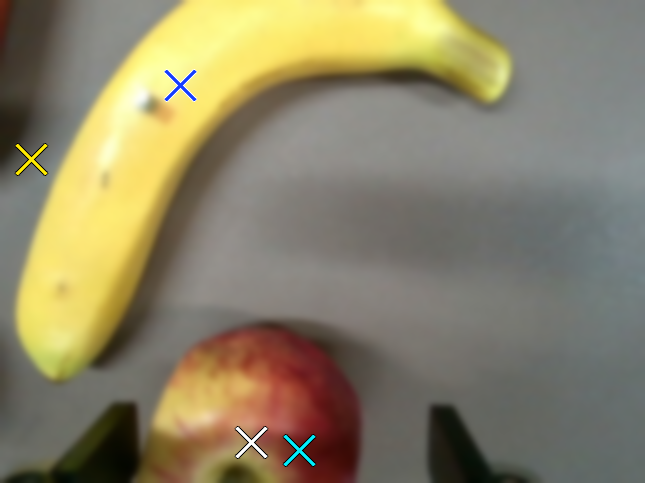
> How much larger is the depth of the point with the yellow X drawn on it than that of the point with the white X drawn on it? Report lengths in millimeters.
58mm
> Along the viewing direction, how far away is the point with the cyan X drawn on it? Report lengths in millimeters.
132mm
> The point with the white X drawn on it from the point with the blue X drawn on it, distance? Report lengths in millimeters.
104mm
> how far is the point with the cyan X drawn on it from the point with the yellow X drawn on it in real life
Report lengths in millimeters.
150mm
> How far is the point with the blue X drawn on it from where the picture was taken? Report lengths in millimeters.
146mm
